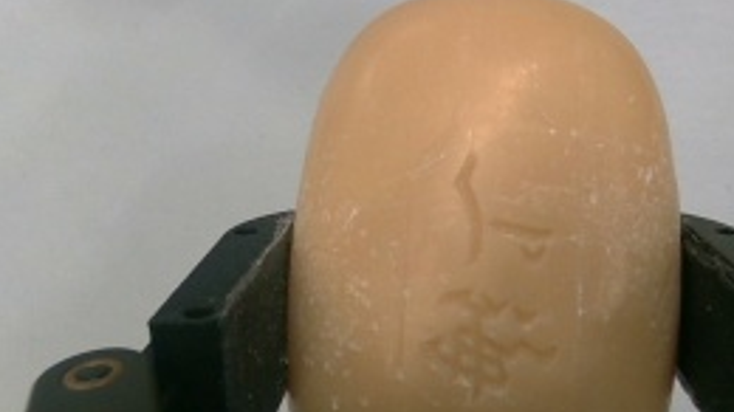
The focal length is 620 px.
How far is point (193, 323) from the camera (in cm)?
6.9
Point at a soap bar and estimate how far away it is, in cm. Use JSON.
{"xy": [486, 249], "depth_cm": 7.4}
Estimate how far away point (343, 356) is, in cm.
7.8
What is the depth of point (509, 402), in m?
0.07
